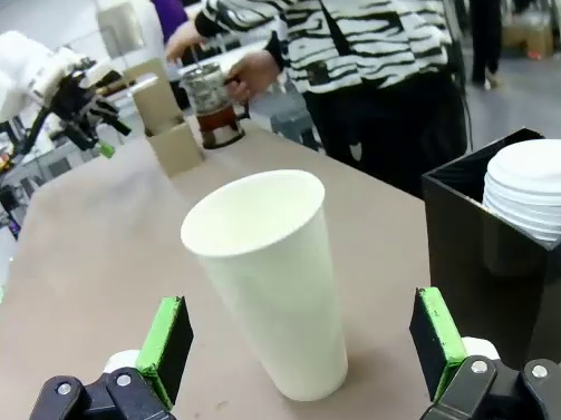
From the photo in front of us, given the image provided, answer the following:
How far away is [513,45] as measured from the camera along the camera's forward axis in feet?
12.707

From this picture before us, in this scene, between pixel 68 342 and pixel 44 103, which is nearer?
pixel 68 342

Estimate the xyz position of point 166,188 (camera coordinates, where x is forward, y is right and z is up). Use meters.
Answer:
(0.737, -0.212, 0.039)

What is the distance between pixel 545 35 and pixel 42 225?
186.88 inches

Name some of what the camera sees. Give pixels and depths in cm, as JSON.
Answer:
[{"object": "cup", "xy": [271, 280], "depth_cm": 21.1}]

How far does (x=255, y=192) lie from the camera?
272mm

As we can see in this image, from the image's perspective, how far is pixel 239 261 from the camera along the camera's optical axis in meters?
0.202

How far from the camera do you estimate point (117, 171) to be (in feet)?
3.022

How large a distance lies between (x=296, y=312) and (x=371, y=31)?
0.496 m

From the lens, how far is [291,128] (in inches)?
100.39

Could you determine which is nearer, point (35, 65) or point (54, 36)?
point (35, 65)

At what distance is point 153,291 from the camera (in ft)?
1.545

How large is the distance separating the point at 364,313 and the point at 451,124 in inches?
16.71

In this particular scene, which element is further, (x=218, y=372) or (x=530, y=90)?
(x=530, y=90)

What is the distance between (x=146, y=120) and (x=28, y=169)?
69.73 inches

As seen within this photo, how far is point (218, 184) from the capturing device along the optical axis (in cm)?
69.2

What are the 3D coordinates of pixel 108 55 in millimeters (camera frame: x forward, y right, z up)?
(5673, -2700, 2423)

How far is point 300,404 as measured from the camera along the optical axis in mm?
291
